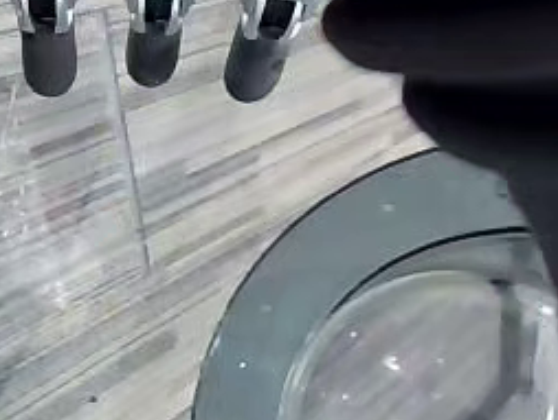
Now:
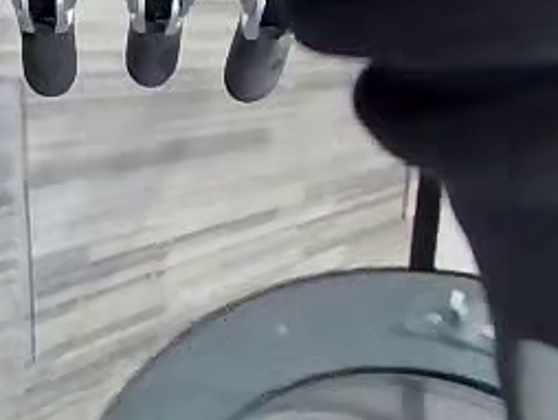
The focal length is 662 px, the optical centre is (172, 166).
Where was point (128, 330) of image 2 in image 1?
[229, 235]
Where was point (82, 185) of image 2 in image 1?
[170, 107]
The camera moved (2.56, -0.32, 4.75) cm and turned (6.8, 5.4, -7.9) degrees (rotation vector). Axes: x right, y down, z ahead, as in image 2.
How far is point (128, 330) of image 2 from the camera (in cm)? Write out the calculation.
In image 1: (229, 235)
Lens distortion: small
Corrected for the turn = (229, 235) rotated by (-6.8, -5.4, 7.9) degrees = (151, 318)
Shift in x = 151 - 128 = 23 px
Pixels from centre = 151 - 172 = -21 px
Depth = (focal length * move right - pixels from centre * move ahead) / shift = (662 * 2.56 - (-21) * 4.75) / 23 = (1694.72 - (-99.75)) / 23 = 1794.47 / 23 = 78.0 cm
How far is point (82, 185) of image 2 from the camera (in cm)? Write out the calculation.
In image 1: (170, 107)
Lens distortion: small
Corrected for the turn = (170, 107) rotated by (-6.8, -5.4, 7.9) degrees = (110, 181)
Shift in x = 110 - 82 = 28 px
Pixels from centre = 110 - 172 = -62 px
Depth = (focal length * move right - pixels from centre * move ahead) / shift = (662 * 2.56 - (-62) * 4.75) / 28 = (1694.72 - (-294.5)) / 28 = 1989.22 / 28 = 71.0 cm
